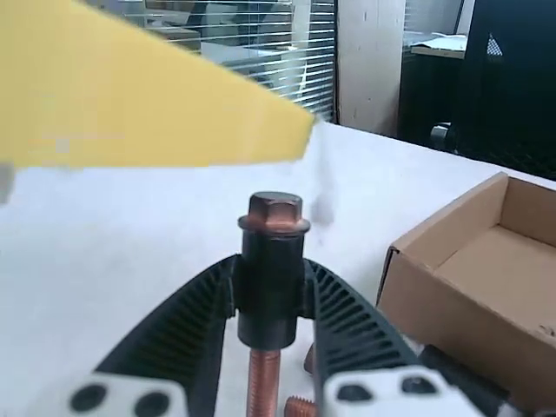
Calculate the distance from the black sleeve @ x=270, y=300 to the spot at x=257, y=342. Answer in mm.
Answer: 16 millimetres
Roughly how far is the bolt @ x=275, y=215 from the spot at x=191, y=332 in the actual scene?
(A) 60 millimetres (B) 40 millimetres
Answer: (B)
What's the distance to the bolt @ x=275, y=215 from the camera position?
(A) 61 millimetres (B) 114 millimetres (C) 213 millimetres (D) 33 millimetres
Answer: (B)
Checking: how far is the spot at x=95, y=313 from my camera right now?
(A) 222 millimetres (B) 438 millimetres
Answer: (A)
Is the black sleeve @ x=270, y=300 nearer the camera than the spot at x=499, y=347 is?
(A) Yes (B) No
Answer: (A)
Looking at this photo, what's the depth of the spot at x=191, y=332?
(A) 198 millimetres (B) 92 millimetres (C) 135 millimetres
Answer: (B)
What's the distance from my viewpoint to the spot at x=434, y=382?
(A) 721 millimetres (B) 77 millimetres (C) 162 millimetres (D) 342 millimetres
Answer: (B)
